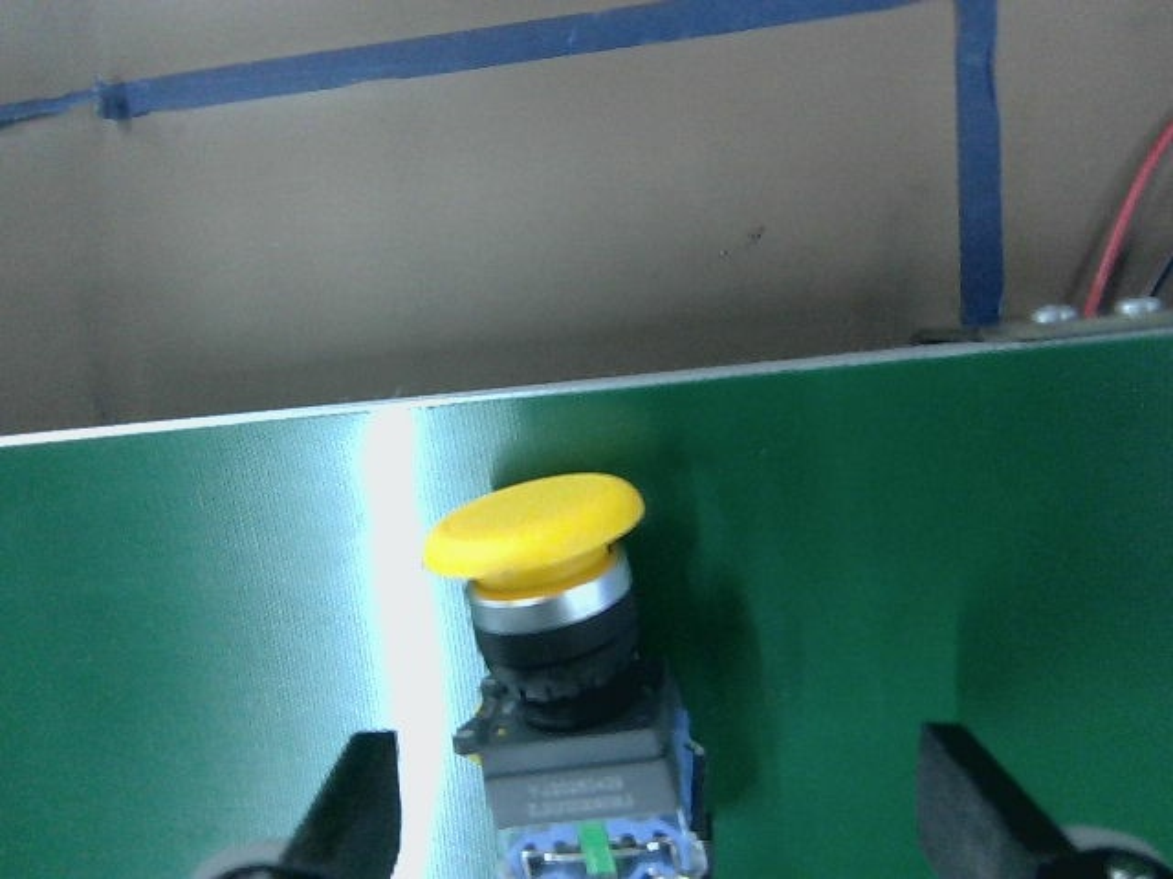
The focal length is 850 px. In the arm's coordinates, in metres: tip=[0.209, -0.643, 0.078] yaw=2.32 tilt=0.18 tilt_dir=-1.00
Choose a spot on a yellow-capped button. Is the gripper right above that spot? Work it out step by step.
Yellow-capped button: pixel (532, 539)
Going straight down, the gripper lands at: (655, 752)
Error right in the image ≈ -0.017 m
Error up in the image ≈ 0.043 m
Image right, in the arm's axes = (cos(yaw), sin(yaw)) = (cos(2.32), sin(2.32)) = (-0.681, 0.732)
Image up, in the arm's axes = (-sin(yaw), cos(yaw)) = (-0.732, -0.681)
Move = error right × image right + error up × image up = -0.017 × (-0.681, 0.732) + 0.043 × (-0.732, -0.681) = (-0.020, -0.042) m
Target = tip + move = (0.209, -0.643) + (-0.020, -0.042) = (0.189, -0.685) m
Length of the move = √((-0.020)² + (-0.042)²) = 0.047 m
Lined up (within 0.02 m)? 0.047 ≥ 0.02, so no
